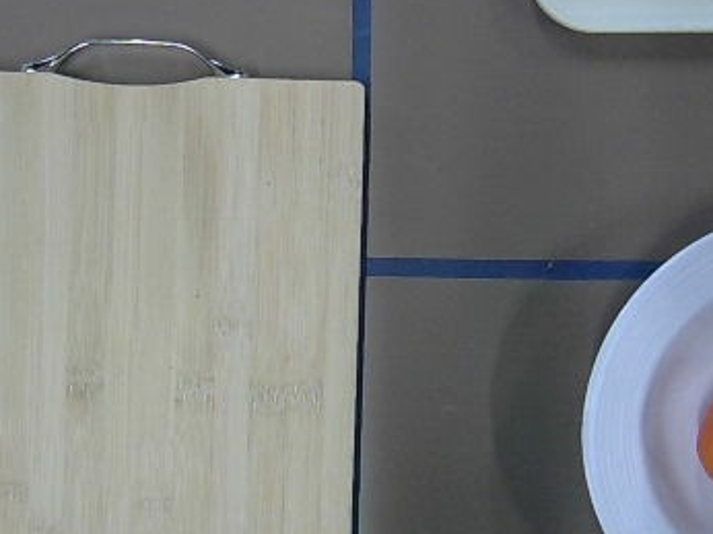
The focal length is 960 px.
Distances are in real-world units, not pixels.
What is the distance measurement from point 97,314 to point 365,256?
0.143m

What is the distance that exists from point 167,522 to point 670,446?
26.0cm

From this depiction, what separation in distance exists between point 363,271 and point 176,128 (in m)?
0.122

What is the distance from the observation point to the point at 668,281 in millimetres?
476

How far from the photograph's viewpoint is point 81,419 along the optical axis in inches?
19.30

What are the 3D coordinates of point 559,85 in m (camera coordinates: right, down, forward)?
(0.105, -0.094, 0.503)

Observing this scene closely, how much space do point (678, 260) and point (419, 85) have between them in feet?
0.515

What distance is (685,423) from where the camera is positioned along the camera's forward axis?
19.31 inches

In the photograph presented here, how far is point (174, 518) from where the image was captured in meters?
0.491

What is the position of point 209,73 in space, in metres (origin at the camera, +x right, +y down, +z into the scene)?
(-0.077, -0.101, 0.497)

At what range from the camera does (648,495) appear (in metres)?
0.481

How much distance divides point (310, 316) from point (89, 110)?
0.156m

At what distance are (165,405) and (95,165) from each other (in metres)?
0.129

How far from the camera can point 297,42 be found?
1.637 feet

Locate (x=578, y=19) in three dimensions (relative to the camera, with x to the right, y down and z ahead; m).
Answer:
(0.113, -0.126, 0.497)

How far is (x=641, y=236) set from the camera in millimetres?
508

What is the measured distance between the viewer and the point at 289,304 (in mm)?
491

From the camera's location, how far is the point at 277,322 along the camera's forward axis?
1.612 ft
